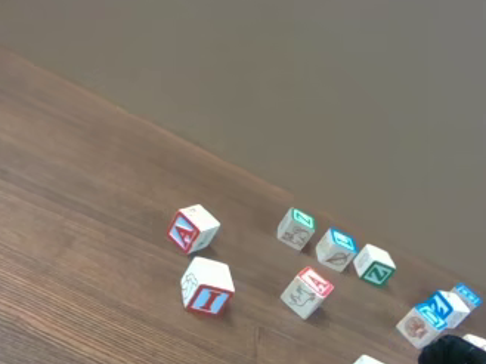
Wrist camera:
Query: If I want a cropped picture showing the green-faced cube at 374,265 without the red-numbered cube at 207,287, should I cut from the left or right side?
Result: Left.
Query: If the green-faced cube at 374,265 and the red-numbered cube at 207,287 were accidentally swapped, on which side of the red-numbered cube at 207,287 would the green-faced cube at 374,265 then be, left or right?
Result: Left.
